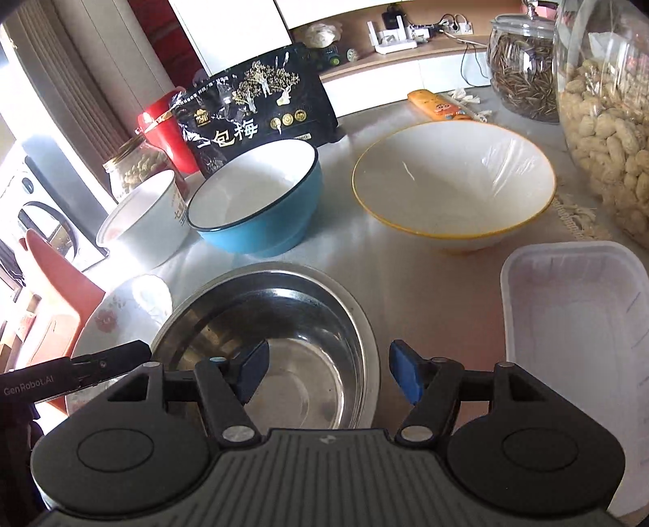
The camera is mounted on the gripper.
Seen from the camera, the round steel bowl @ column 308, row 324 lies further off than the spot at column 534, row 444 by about 0.164 m.
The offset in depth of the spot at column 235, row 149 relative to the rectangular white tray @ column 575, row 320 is 0.266 m.
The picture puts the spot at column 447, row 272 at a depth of 0.221 m.
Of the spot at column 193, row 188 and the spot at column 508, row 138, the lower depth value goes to the spot at column 508, row 138.
